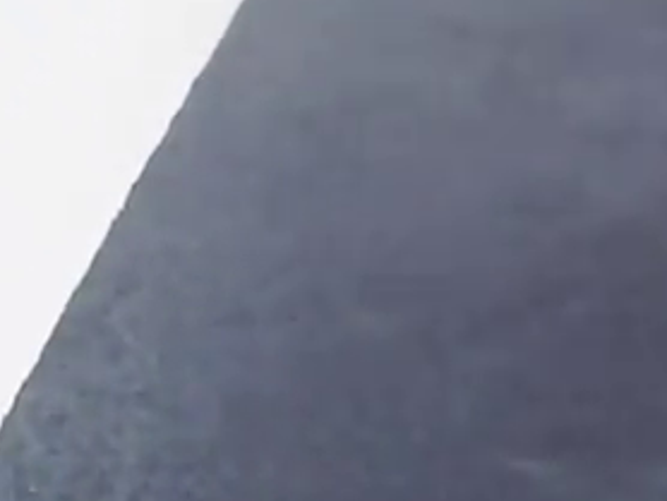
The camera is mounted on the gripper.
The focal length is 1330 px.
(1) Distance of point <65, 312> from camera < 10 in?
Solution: no
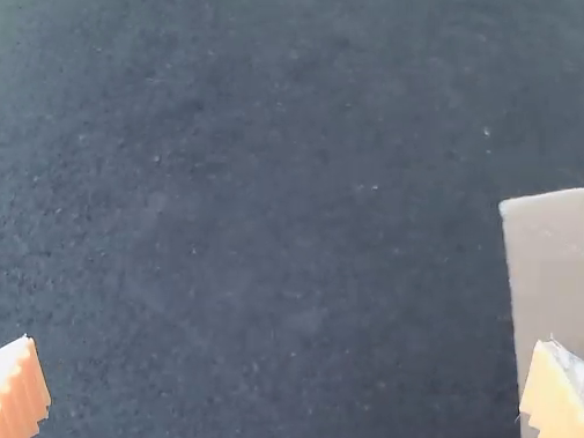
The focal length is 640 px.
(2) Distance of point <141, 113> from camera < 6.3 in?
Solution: no
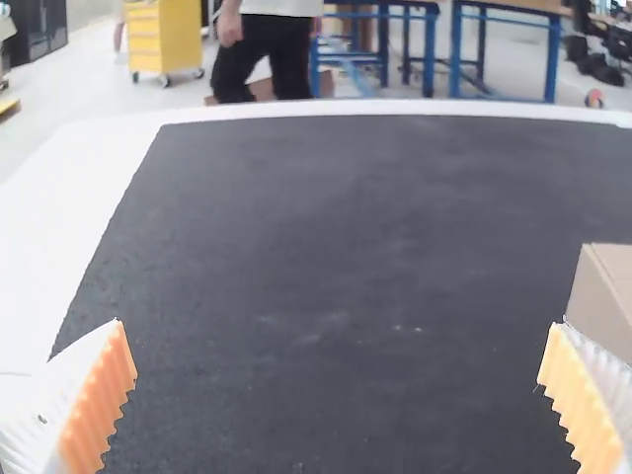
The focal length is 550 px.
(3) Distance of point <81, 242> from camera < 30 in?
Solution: yes
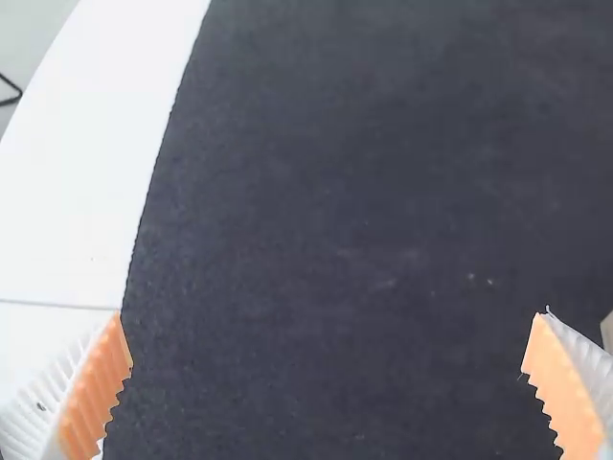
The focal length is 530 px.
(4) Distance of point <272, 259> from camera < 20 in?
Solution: yes
